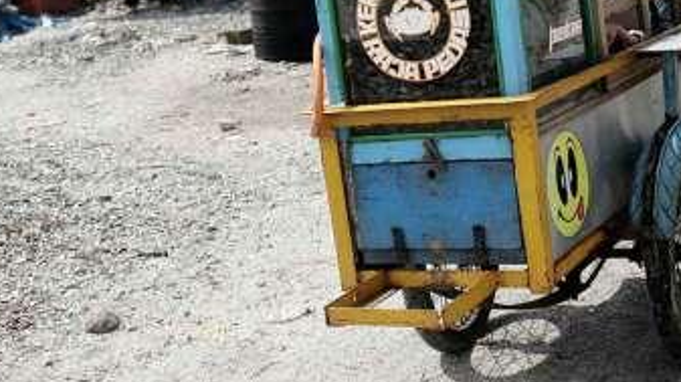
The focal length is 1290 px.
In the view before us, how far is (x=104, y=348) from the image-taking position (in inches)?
192

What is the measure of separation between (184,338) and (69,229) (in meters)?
1.76

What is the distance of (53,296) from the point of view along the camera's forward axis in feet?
18.1

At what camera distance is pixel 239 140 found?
26.8 feet

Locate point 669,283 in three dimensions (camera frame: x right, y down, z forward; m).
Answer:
(0.92, 0.26, 3.60)

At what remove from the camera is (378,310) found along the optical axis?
3443mm

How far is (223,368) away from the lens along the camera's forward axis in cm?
451

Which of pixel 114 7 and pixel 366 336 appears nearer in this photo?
pixel 366 336

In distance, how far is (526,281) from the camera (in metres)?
3.34

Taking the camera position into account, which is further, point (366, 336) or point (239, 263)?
point (239, 263)

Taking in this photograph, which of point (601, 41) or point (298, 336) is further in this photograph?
point (298, 336)

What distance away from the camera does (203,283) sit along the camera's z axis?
5.47 m

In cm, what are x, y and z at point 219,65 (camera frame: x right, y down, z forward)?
(-104, -107, 1103)

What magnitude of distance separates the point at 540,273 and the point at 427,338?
0.93 metres

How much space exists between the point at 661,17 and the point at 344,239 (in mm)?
1522

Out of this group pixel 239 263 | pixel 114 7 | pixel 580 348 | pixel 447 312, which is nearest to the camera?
pixel 447 312

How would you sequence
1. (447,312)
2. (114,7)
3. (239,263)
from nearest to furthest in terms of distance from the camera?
(447,312) < (239,263) < (114,7)

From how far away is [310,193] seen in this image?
669cm

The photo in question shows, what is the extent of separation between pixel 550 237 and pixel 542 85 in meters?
0.40

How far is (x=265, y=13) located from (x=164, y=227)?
4.55m

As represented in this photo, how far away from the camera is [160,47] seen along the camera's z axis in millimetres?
12300

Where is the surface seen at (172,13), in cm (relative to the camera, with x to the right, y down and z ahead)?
(-188, -199, 1438)

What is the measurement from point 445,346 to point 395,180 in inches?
34.0
